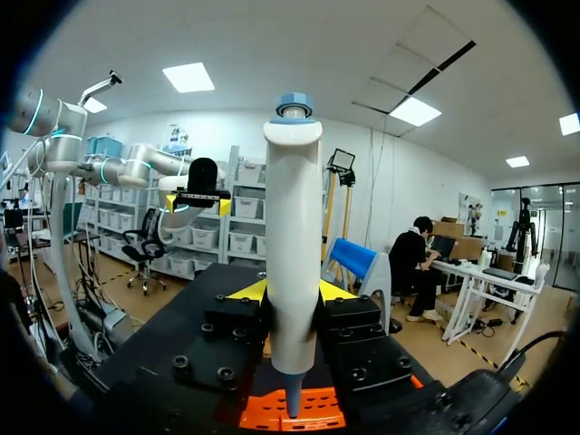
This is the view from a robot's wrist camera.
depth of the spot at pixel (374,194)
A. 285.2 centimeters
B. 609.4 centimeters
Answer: A. 285.2 centimeters
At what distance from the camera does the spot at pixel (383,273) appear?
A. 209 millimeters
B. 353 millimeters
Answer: B. 353 millimeters
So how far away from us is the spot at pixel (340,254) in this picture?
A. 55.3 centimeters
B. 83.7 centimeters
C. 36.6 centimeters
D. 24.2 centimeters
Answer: A. 55.3 centimeters
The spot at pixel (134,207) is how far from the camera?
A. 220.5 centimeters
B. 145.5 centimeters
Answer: A. 220.5 centimeters
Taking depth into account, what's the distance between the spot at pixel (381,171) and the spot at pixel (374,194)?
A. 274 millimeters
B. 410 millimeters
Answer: B. 410 millimeters
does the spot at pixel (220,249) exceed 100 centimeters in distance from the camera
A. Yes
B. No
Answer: A. Yes
